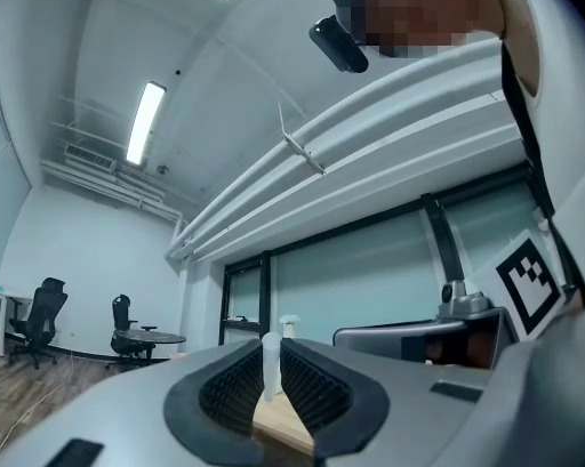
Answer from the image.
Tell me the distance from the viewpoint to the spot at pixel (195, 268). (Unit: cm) 264 cm
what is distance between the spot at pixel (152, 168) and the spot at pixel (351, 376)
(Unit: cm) 349 cm
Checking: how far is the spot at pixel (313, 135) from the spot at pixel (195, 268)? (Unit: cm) 273 cm
